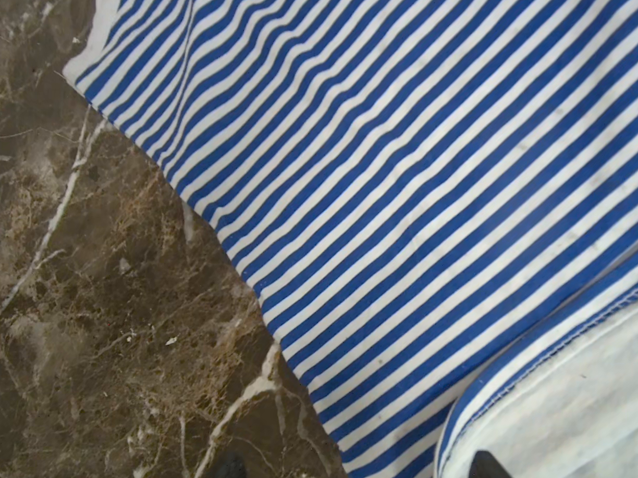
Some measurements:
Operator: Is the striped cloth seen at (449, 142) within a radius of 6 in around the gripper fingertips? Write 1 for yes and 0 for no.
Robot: 1
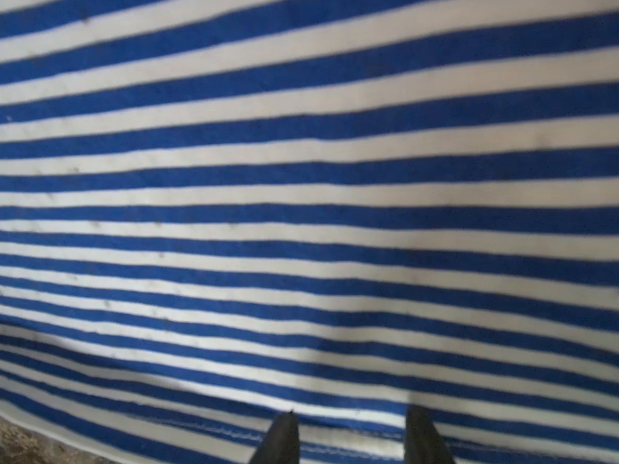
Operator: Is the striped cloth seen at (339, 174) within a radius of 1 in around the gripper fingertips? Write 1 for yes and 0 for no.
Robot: 0
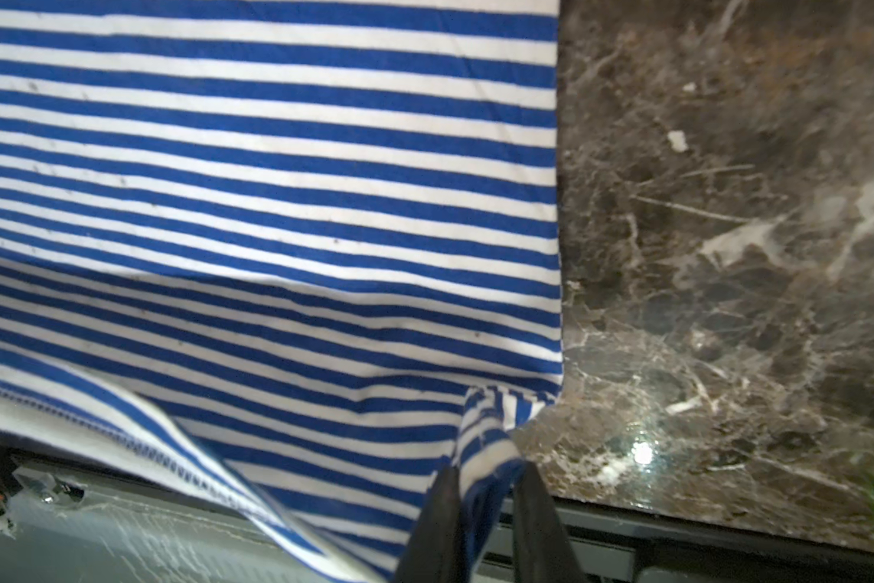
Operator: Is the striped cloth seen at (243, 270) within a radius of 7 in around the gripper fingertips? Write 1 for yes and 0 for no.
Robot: 1
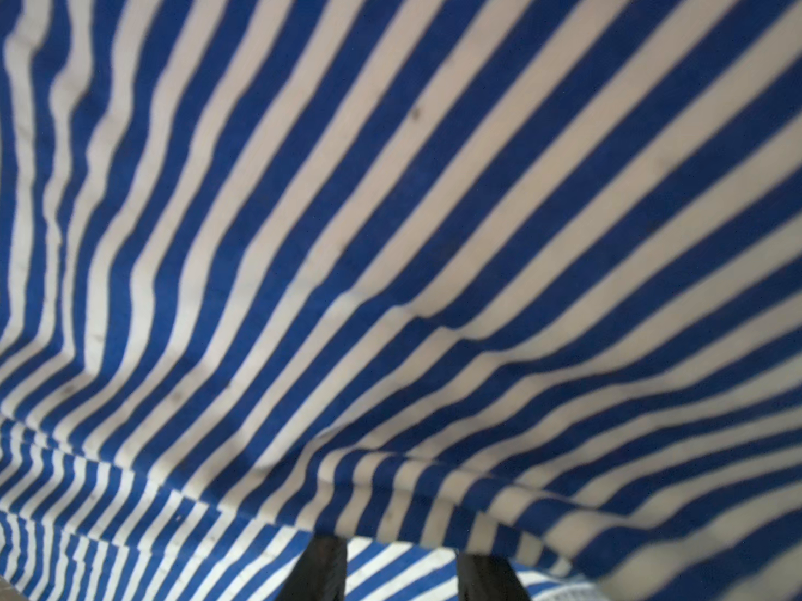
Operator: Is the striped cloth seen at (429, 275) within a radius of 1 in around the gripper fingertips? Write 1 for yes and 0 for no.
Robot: 0
